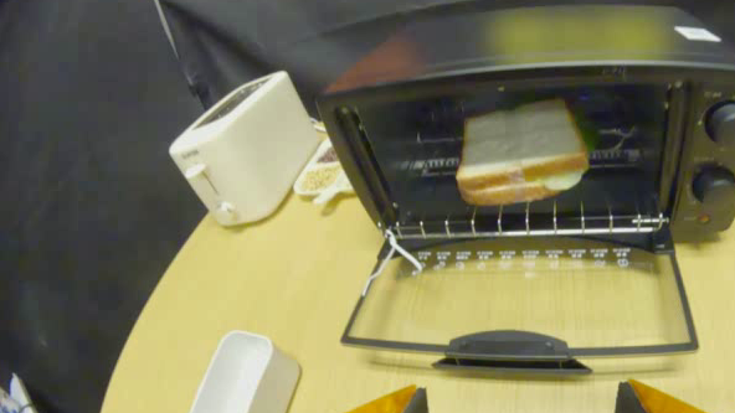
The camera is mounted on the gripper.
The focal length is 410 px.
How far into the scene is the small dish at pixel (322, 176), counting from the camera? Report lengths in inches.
Around 21.6 inches.
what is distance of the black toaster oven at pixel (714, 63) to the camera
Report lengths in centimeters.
The camera is 16.9 centimeters from the black toaster oven at pixel (714, 63).
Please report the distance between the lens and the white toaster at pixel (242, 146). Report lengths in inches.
The depth is 19.6 inches.
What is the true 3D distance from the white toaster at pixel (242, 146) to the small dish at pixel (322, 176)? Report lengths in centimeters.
Just about 12.0 centimeters.
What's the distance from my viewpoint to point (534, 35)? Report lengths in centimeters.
The camera is 28.0 centimeters from point (534, 35).
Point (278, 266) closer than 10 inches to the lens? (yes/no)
no
